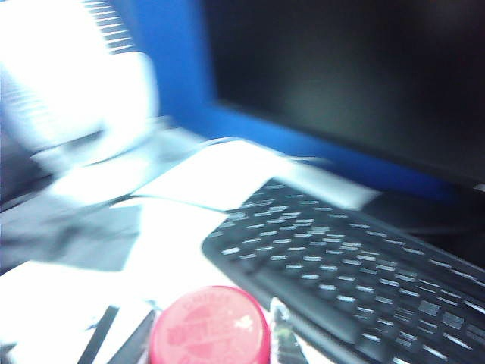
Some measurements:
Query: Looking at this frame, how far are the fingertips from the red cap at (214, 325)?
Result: about 0.2 in
